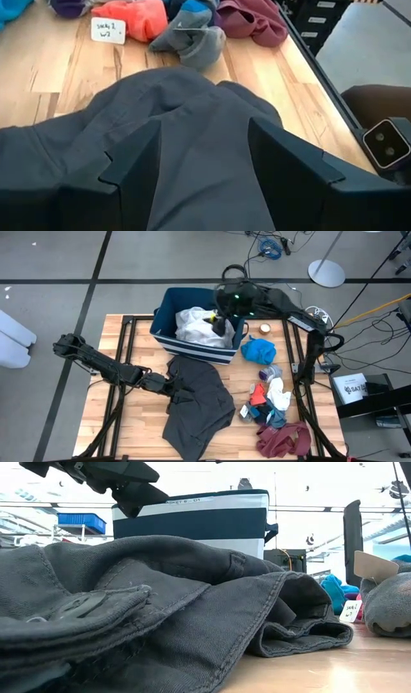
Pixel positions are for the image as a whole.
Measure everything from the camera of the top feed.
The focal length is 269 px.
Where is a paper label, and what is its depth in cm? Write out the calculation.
Pixel: (108, 31)
Endpoints: (91, 28), (126, 32)
Size in pixels = sqrt((126 - 91)^2 + (32 - 28)^2) = 35 px
Actual size ≈ 5.3 cm
Distance from the camera = focal length * actual size / size in pixels = 269 * 5.3 / 35 = 40.7 cm
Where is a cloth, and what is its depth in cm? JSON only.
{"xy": [189, 123], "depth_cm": 27.2}
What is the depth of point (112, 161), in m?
0.068
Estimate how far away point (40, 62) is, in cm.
35.3
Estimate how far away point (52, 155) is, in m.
0.249
